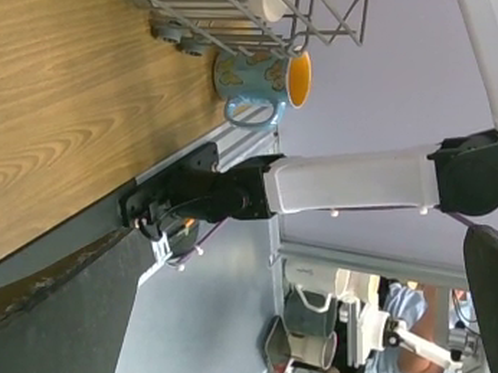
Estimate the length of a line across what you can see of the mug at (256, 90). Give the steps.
Physical span ≈ 13.2 cm
Opposite edges: (216, 90), (310, 90)
Span in pixels = 310 - 216 = 94 px
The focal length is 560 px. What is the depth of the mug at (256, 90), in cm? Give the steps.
Depth = focal length · physical span / span in pixels = 560 · 13.2 / 94 = 78.6 cm
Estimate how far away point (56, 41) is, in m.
0.522
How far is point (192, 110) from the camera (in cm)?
74.6
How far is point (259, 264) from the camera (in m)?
0.995
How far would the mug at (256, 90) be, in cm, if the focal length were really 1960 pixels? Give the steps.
Depth = focal length · physical span / span in pixels = 1960 · 13.2 / 94 = 275.2 cm
